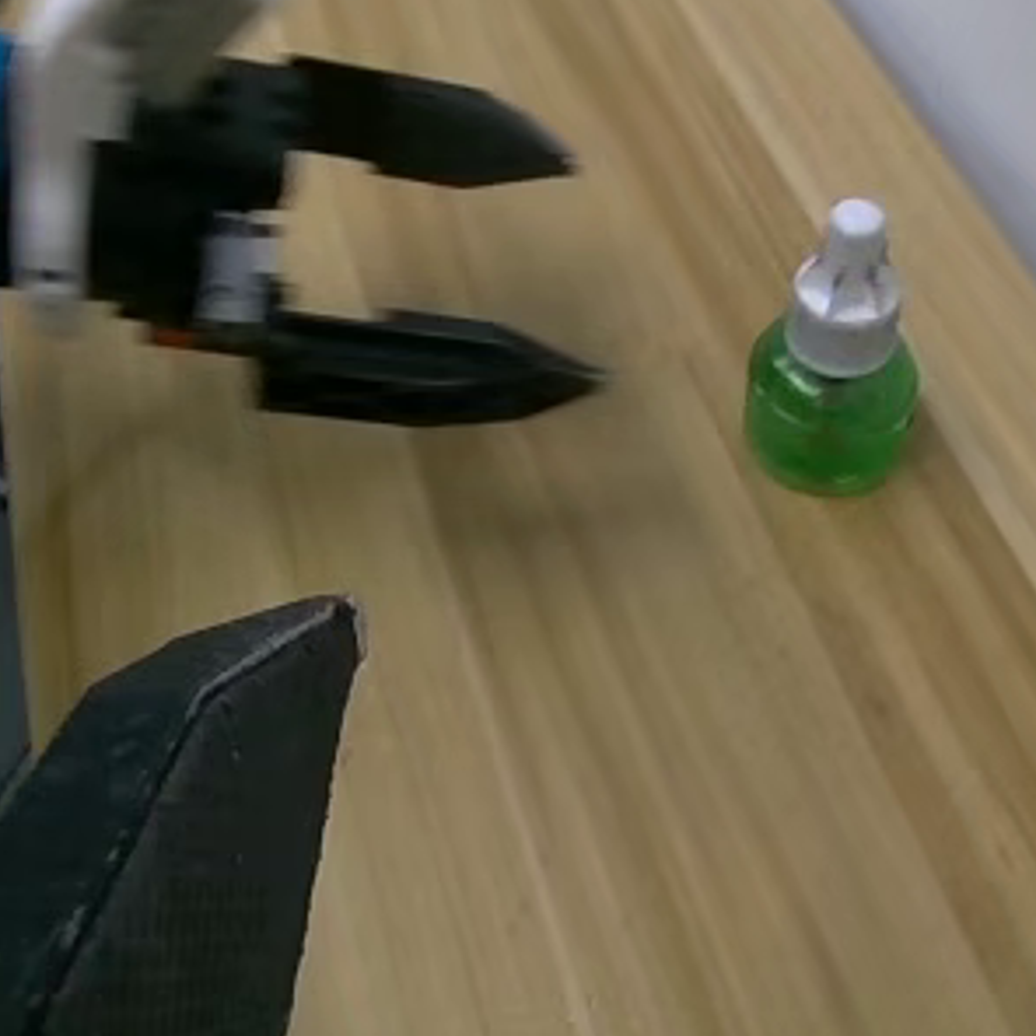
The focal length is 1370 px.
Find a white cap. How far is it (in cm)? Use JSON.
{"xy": [845, 313], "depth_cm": 34.4}
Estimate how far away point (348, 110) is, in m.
0.343
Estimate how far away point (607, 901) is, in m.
0.308
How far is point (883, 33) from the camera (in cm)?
53.6
